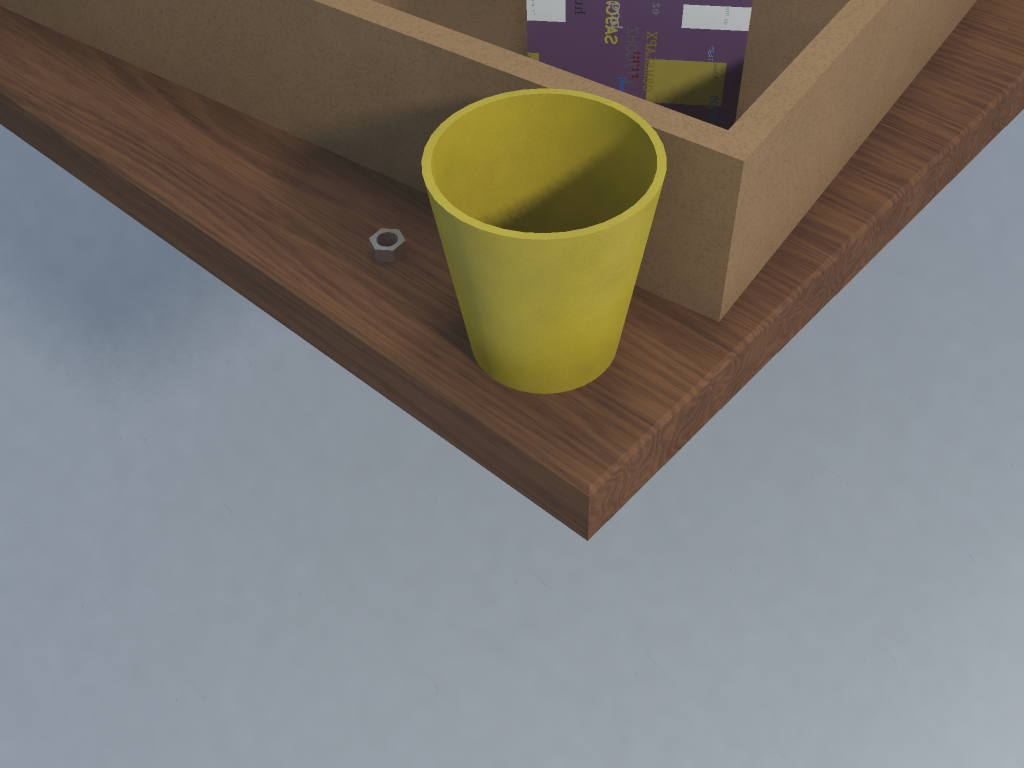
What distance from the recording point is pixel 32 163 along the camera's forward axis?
1.689 metres

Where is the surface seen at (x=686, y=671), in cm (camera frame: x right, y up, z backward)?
(17.0, -28.0, -112.2)

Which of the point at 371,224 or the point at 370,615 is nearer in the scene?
the point at 371,224

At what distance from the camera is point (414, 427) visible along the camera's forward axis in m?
1.336

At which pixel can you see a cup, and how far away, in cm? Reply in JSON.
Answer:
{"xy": [544, 183], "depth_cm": 41.6}

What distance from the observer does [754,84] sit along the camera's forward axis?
53.3 cm

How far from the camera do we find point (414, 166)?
48.4cm

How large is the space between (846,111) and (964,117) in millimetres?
90

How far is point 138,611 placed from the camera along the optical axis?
3.875ft

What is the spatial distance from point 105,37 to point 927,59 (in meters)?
0.396

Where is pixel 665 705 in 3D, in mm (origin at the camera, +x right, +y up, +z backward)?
(146, -307, -1098)

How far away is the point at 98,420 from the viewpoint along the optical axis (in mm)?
1355

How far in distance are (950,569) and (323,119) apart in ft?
3.041

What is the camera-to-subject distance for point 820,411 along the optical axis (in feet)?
4.388

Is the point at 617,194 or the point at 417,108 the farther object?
the point at 417,108

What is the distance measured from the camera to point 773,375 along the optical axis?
137.7 cm

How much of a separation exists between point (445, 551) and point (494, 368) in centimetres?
83.3

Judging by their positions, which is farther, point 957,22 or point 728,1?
point 957,22
